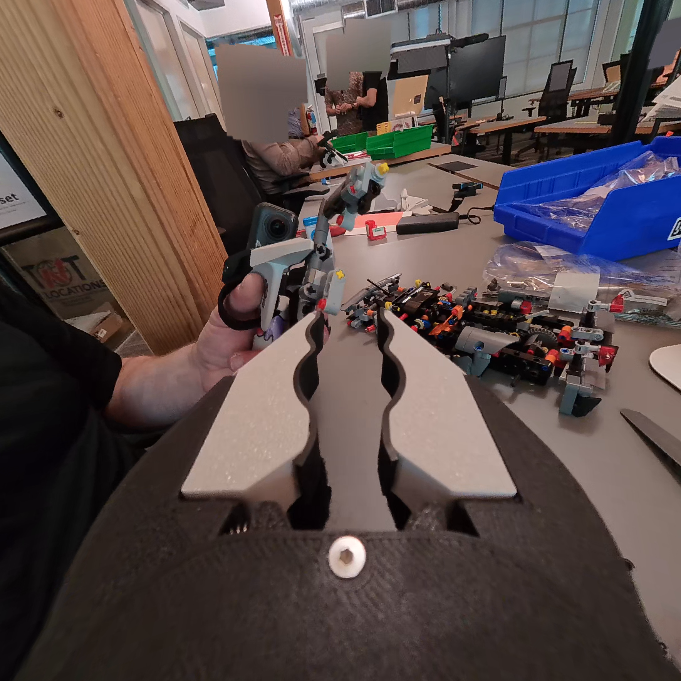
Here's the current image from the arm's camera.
(1) Quick one: depth of the spot at column 592, row 241? Measure in centimeters.
Solution: The distance between the lens and the spot at column 592, row 241 is 38.0 cm.
(2) Work out which of the spot at column 506, row 379 and the spot at column 456, row 386 is closer to the camera.
Solution: Out of the spot at column 506, row 379 and the spot at column 456, row 386, closest to the camera is the spot at column 456, row 386.
(3) If I drew a straight line from the spot at column 634, row 163 to the spot at column 232, row 359, how long would it be? Measure in centimeters.
Solution: The spot at column 634, row 163 and the spot at column 232, row 359 sit about 71.7 cm from each other.
